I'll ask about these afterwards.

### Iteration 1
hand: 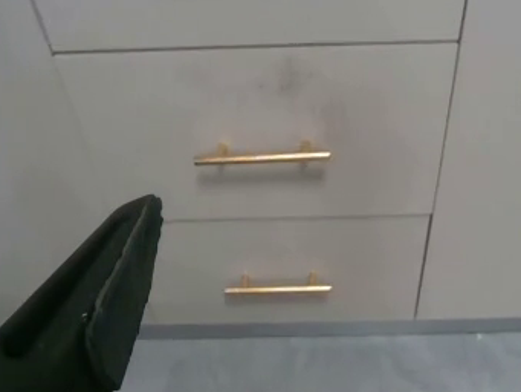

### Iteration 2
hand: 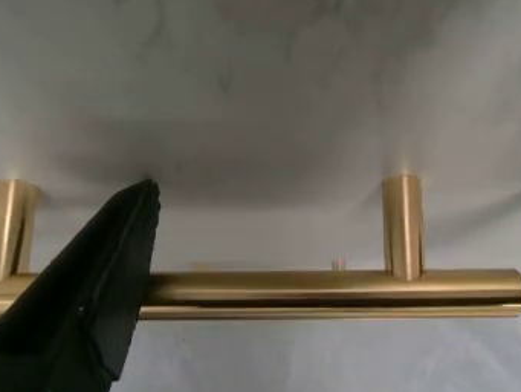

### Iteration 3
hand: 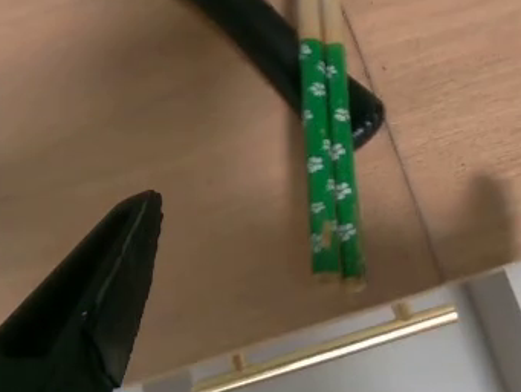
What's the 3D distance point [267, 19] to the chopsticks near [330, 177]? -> Around 2.5 in
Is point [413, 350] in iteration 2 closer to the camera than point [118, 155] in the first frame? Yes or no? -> Yes
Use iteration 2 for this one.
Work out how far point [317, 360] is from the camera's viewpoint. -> Around 20.5 in
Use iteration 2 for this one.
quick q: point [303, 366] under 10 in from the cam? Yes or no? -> No
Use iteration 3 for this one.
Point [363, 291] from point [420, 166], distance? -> Around 1.8 in
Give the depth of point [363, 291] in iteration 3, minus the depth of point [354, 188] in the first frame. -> -17.1 in
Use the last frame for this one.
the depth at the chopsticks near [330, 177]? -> Around 6.1 in
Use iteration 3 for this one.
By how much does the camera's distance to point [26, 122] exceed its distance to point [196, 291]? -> Around 1.3 in
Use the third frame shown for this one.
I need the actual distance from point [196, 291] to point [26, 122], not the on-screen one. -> Around 3.6 in
